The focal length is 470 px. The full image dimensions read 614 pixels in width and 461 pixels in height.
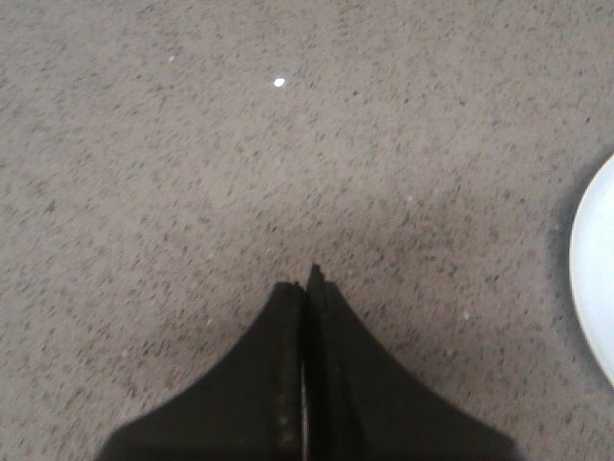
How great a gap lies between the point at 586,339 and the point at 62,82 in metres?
0.345

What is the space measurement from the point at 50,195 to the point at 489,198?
0.258m

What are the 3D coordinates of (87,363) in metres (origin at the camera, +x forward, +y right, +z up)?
(0.252, -0.117, -0.082)

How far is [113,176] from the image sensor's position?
11.35 inches

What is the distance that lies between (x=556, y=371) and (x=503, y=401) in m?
0.031

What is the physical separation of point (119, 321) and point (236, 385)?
8.27 inches

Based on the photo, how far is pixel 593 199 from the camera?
238mm

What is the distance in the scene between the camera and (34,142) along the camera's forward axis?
11.86 inches

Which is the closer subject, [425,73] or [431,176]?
[431,176]

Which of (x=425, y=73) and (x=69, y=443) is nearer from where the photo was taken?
(x=69, y=443)

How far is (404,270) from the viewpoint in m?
0.253

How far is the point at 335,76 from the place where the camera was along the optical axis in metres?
0.298

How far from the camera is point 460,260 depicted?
0.252 meters

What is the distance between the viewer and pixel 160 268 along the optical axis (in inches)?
10.47

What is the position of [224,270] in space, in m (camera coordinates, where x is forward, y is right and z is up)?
(0.262, -0.047, -0.034)

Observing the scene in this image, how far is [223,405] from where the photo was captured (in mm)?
66

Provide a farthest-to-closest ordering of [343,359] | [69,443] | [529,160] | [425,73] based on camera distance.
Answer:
[425,73] → [529,160] → [69,443] → [343,359]

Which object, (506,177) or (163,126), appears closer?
(506,177)

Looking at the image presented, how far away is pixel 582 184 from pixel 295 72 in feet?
0.591

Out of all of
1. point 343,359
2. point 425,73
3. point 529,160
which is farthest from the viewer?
point 425,73

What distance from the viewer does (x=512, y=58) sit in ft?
0.954

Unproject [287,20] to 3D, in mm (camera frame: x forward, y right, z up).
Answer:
(316, -14, 126)

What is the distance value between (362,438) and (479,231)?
214 millimetres
